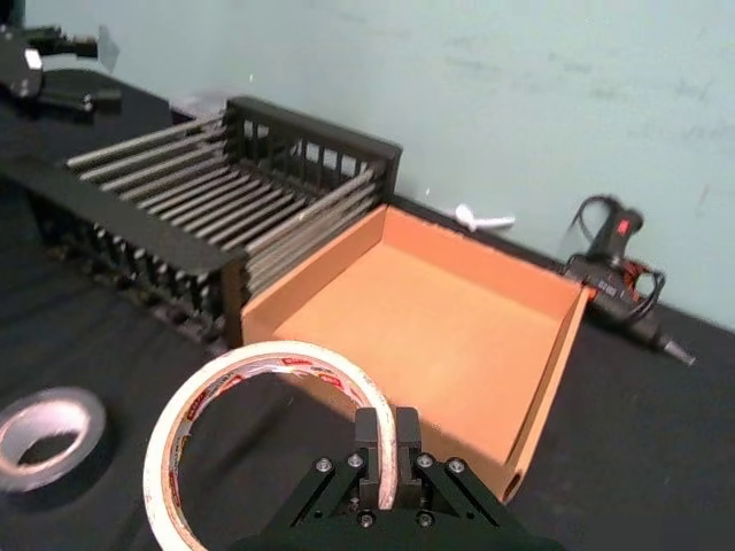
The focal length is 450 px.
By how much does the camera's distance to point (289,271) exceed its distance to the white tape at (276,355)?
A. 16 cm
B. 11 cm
A

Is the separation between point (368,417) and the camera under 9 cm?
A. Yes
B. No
B

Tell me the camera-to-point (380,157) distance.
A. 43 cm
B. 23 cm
A

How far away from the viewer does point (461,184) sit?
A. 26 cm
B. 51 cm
B

